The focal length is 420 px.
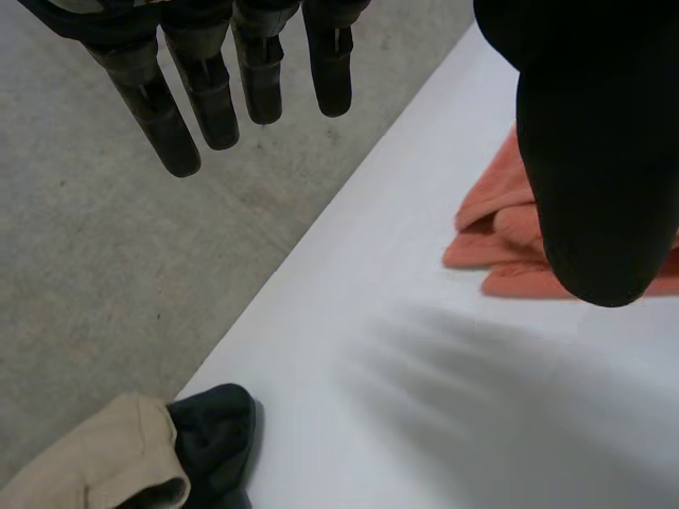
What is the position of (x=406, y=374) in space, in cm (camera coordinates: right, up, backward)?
(4.6, -8.0, -28.6)

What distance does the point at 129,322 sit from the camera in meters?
0.620

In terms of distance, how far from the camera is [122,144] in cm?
60.1

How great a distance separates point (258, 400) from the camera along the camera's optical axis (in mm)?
425

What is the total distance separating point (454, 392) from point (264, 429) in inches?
7.92

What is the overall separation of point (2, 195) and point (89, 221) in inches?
4.08

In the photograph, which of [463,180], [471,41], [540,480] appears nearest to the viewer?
[540,480]

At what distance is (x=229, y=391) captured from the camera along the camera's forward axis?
0.391 meters

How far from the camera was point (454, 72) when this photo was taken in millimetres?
713

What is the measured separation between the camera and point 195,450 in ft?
1.099

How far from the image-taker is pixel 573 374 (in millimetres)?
203

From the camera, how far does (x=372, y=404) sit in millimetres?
291

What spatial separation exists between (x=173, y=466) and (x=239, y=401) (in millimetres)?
95

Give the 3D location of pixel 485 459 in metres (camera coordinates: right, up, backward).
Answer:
(0.072, -0.100, -0.205)

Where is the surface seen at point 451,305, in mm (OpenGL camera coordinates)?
(80, -35, -301)

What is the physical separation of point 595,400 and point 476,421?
0.197 feet

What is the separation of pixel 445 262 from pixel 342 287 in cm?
14.3

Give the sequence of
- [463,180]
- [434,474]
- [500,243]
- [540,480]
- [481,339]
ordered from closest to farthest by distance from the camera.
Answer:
[540,480]
[434,474]
[481,339]
[500,243]
[463,180]

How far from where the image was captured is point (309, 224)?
73.1 cm

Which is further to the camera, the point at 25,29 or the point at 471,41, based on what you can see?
the point at 471,41

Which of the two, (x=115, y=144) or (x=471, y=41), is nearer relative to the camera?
(x=115, y=144)

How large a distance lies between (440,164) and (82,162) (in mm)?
491

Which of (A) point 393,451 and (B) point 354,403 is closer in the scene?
(A) point 393,451
